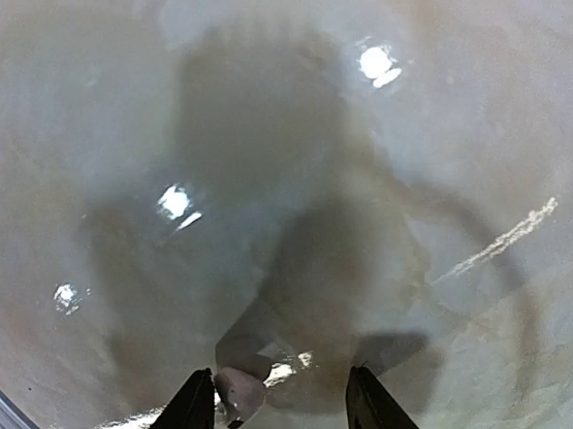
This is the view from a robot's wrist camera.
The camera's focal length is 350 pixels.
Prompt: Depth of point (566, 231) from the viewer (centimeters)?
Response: 7.6 cm from the camera.

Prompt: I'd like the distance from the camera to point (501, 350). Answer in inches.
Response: Approximately 3.6 in.

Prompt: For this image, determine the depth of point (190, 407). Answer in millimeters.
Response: It's about 71 mm away.

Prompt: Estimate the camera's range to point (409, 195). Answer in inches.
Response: 3.1 in, roughly.

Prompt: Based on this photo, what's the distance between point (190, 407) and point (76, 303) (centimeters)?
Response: roughly 5.6 cm

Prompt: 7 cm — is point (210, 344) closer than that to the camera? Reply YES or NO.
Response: NO

